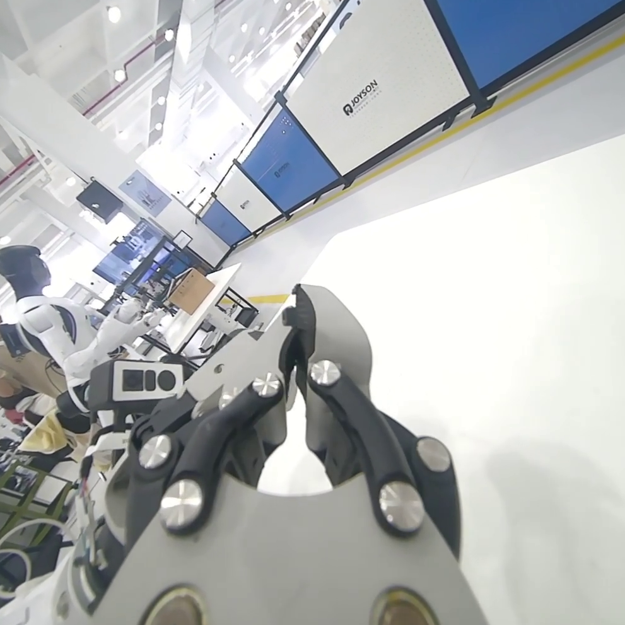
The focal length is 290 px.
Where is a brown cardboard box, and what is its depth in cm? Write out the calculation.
Position in the image: (195, 287)
Edges: (179, 307), (204, 275)
Span in the image = sqrt((204 - 179)^2 + (307 - 275)^2) = 41 px
True span: about 23.5 cm
Distance from the camera = focal length * true span / span in the image = 290 * 23.5 / 41 = 166.2 cm
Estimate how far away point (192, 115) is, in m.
4.80
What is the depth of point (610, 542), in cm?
14.4
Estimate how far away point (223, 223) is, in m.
5.02
